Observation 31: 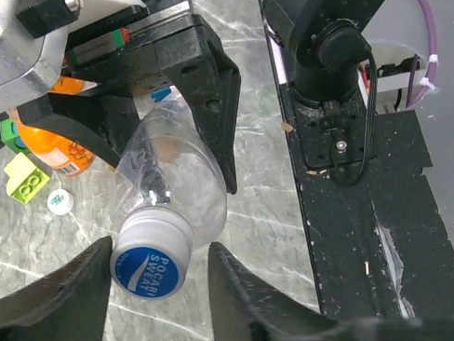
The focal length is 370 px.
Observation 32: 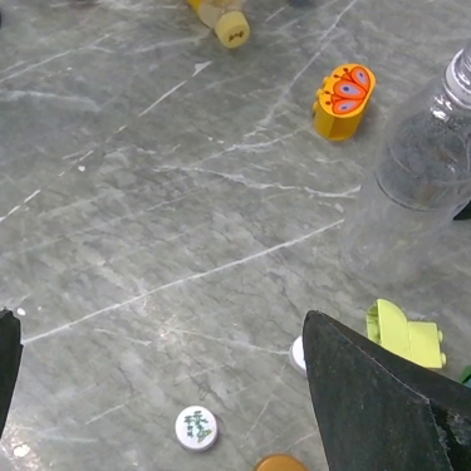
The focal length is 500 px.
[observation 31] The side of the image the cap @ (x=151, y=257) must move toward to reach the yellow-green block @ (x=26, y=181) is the left.
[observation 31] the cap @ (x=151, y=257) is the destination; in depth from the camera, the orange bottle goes closer
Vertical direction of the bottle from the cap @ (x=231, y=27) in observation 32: down
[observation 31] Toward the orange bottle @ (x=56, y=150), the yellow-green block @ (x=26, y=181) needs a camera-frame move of 0.051 m to the right, 0.032 m up and 0.041 m back.
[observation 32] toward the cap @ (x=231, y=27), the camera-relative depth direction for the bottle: farther
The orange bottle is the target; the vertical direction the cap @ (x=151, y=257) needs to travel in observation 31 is up.
